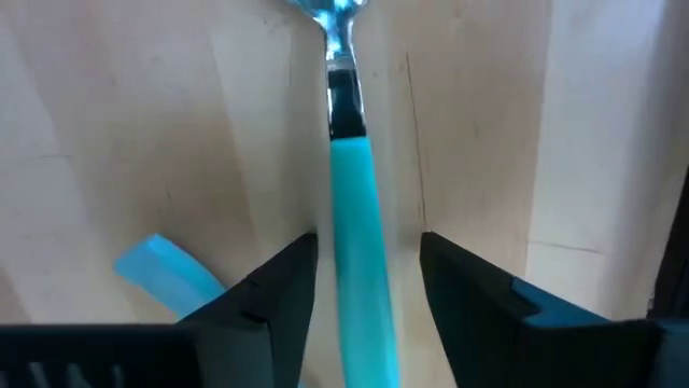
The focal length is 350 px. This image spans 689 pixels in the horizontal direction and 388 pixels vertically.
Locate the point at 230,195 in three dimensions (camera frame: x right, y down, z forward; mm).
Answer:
(-29, 1, 90)

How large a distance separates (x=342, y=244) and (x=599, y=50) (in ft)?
0.259

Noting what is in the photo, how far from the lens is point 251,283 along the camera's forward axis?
7.0cm

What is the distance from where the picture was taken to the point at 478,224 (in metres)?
0.101

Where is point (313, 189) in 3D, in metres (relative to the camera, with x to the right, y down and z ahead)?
(-0.008, -0.001, 0.091)

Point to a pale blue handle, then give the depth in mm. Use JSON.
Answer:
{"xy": [162, 267], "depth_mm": 92}

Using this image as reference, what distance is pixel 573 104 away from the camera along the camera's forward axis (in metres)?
0.090

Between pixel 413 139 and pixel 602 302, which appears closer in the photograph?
pixel 413 139

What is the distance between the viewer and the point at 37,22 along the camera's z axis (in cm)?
7.0

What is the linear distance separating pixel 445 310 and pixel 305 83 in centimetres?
6.5

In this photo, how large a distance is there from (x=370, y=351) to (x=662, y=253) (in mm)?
100

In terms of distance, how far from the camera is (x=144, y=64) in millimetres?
76

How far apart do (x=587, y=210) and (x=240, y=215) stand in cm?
10.0

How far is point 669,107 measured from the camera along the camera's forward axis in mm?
93

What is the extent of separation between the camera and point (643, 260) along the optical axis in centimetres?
11.3

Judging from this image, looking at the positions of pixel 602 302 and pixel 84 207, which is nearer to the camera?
pixel 84 207

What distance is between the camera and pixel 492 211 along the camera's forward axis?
100mm

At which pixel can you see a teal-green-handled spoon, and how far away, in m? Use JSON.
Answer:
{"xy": [350, 205], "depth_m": 0.087}
